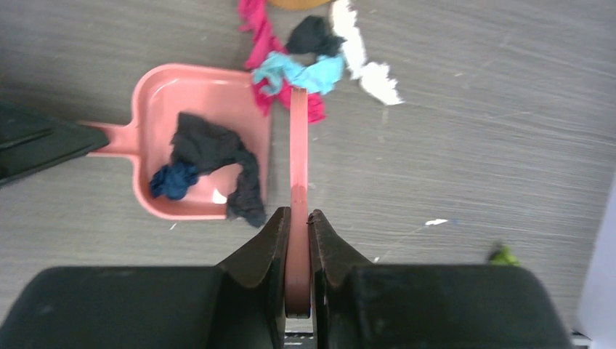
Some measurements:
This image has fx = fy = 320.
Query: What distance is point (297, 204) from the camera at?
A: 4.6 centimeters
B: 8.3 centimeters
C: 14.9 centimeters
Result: C: 14.9 centimeters
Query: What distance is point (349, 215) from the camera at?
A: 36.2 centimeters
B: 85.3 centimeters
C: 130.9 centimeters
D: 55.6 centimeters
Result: A: 36.2 centimeters
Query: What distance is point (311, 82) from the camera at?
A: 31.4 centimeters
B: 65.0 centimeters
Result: A: 31.4 centimeters
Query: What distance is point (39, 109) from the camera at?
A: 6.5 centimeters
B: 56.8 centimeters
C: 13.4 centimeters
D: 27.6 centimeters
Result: D: 27.6 centimeters
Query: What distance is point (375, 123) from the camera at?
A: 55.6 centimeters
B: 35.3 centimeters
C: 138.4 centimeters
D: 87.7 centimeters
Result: B: 35.3 centimeters
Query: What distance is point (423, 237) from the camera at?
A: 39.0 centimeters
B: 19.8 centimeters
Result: A: 39.0 centimeters
